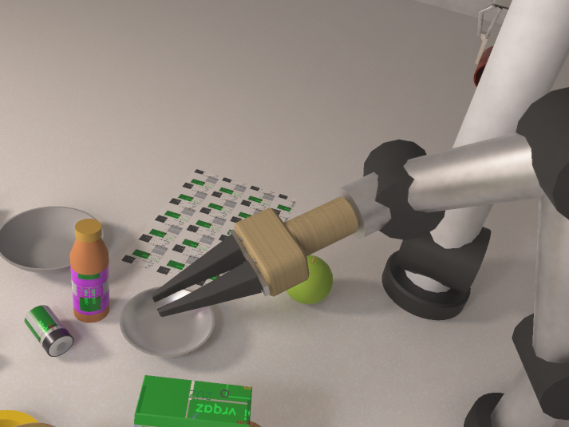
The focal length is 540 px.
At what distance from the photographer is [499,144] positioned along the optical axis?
1.549ft

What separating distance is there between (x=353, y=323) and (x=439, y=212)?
0.924 feet

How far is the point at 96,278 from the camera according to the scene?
0.673 m

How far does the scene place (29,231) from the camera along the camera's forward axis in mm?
818

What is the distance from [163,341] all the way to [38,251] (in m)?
0.249

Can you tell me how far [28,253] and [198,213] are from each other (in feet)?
0.908

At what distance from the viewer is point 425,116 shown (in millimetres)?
1474

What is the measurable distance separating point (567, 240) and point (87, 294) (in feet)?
1.790

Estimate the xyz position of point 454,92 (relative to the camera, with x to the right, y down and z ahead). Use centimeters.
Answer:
(53.2, -38.0, 167.4)

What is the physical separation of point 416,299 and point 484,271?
0.210 metres

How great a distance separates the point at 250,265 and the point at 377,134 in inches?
34.11

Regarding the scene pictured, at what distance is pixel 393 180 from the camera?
56.1 cm

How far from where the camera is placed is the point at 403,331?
2.630 ft

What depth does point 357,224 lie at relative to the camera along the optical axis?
1.895ft

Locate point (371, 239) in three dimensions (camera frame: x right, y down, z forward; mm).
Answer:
(158, 48, 973)

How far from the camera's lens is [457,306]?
82.1cm

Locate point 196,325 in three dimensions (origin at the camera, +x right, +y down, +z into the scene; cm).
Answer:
(-11.9, 15.2, 73.4)

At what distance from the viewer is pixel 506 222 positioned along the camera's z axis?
1.103m
